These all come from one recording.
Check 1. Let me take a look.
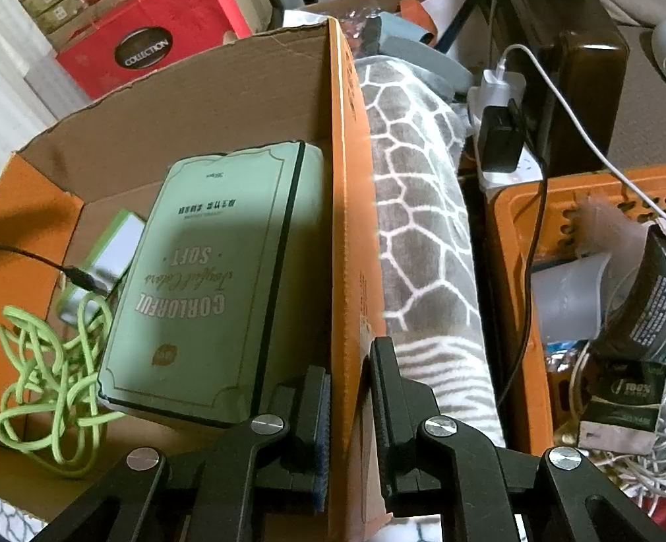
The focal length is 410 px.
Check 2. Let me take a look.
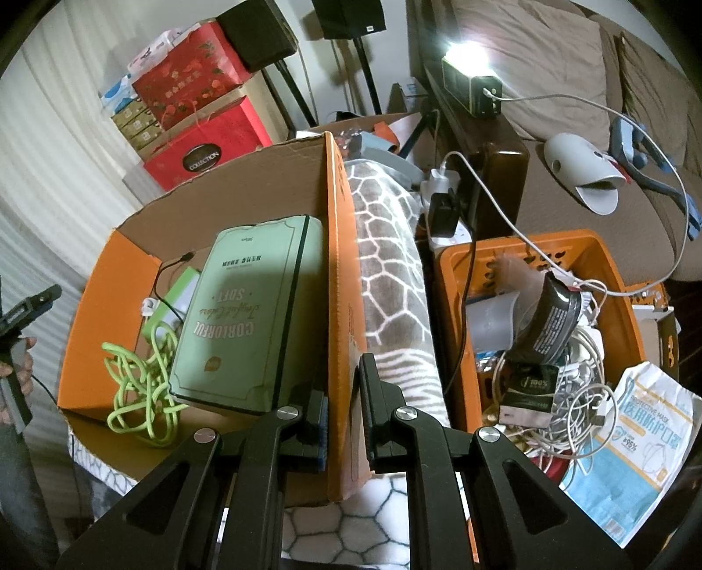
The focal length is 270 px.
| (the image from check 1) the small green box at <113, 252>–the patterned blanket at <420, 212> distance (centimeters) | 21.0 |
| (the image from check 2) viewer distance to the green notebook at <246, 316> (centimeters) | 13.5 |
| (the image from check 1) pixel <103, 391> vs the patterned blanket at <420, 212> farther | patterned blanket at <420, 212> |
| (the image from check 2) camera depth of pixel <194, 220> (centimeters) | 26.5 |
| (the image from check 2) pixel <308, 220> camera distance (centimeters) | 16.6 |
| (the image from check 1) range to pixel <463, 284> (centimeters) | 21.2 |
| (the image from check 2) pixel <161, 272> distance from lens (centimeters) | 31.2 |
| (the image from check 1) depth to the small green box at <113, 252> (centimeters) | 25.9 |
